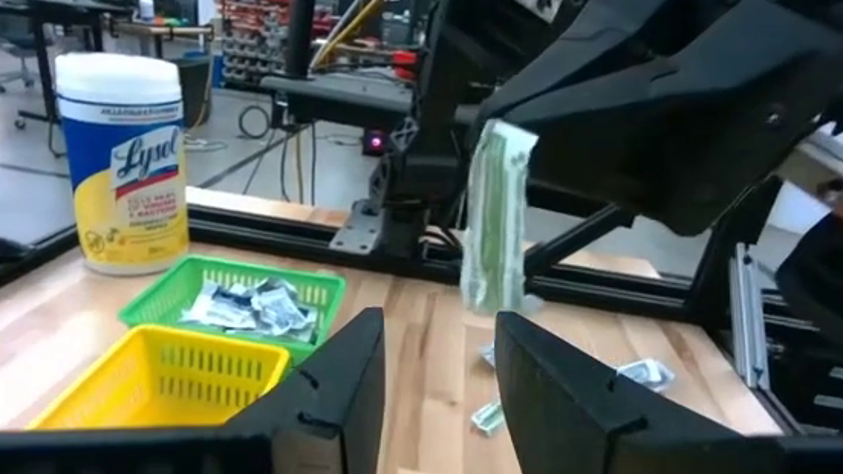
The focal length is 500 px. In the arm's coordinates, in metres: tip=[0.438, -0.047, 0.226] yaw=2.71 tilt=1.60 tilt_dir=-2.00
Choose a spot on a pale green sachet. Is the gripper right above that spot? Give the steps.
Pale green sachet: pixel (496, 216)
Where the gripper would land: (446, 330)
Offset right in the image ≈ 0.006 m
Offset up in the image ≈ 0.004 m
Image right, in the arm's axes = (cos(yaw), sin(yaw)) = (cos(2.71), sin(2.71)) = (-0.908, 0.418)
Image up, in the arm's axes = (-sin(yaw), cos(yaw)) = (-0.418, -0.908)
Move = offset right × image right + offset up × image up = 0.006 × (-0.908, 0.418) + 0.004 × (-0.418, -0.908) = (-0.007, -0.001) m
New position = tip + move = (0.438, -0.047) + (-0.007, -0.001) = (0.431, -0.048) m
Distance to move = √((-0.007)² + (-0.001)²) = 0.007 m
Lined up (within 0.02 m)? 0.007 < 0.02, so yes
